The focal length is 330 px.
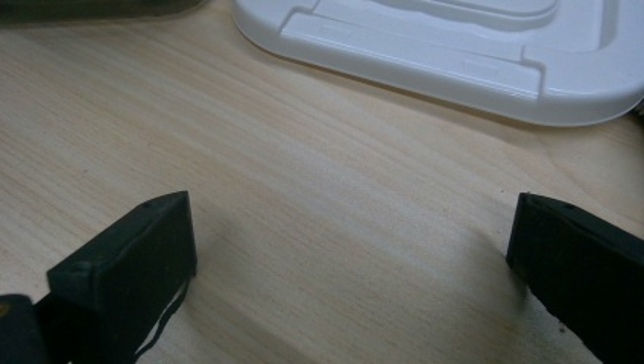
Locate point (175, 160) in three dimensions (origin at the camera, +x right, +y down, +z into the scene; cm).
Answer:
(-5.1, -0.8, 11.5)

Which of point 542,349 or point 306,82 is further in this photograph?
point 306,82

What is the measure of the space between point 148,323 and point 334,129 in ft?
0.271

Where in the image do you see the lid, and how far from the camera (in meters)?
(456, 52), 0.118 meters

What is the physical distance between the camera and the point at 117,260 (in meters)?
0.055

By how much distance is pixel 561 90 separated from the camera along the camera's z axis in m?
0.106

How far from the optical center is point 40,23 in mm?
148

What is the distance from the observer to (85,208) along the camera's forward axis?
0.107m

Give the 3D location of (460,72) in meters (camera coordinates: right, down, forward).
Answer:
(0.048, -0.038, 0.114)

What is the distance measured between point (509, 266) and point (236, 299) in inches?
3.15

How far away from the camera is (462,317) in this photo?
91 mm

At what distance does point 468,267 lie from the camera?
0.097m

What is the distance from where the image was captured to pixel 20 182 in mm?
111

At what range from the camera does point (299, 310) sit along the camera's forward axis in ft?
0.302

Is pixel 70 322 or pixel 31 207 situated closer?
pixel 70 322

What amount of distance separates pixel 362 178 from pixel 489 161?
45mm

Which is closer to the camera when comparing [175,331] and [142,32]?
[175,331]

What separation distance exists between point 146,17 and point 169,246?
0.129 m
